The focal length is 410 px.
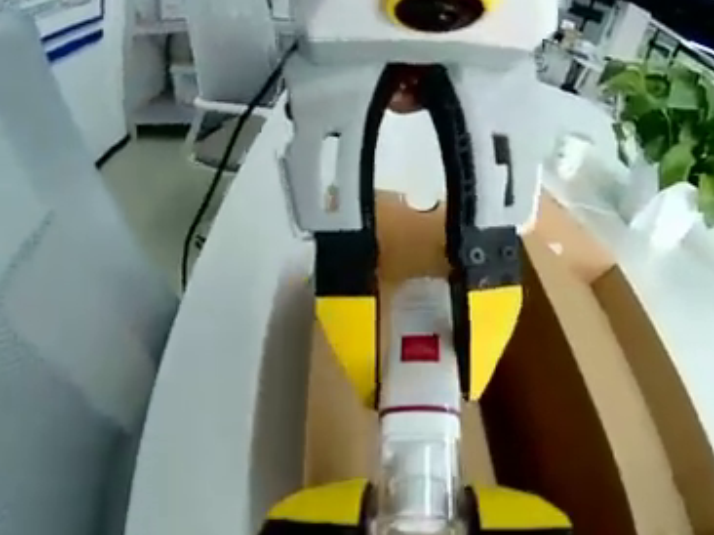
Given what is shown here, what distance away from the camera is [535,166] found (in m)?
0.144

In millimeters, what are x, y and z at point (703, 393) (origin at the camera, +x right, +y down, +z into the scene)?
(373, 135, 316)

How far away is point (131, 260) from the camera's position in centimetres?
28.4

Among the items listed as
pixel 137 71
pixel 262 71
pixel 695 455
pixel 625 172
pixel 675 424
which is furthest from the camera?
pixel 137 71

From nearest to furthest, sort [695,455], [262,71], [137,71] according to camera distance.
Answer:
[695,455], [262,71], [137,71]

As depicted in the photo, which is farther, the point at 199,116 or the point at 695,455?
the point at 199,116

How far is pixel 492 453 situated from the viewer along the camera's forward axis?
25.8 cm

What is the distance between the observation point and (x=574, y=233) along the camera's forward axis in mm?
364

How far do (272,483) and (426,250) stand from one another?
23.2 cm

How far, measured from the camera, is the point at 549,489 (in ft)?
0.682

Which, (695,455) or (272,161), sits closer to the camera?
(695,455)

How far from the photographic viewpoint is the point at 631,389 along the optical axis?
0.271 m

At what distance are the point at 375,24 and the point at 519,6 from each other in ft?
0.130

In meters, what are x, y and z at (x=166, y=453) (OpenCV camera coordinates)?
(-0.128, 0.117, 0.228)

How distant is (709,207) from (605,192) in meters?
0.247

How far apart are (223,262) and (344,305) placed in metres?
0.252

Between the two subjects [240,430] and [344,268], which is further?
[240,430]

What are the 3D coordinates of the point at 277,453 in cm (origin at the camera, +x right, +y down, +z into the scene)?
(-5.4, 11.7, 24.1)

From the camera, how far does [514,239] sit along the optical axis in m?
0.150

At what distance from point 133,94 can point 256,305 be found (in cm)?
230.5

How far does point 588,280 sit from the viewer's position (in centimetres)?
38.8

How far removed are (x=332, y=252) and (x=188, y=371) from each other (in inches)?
7.48

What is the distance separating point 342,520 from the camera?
0.082 metres
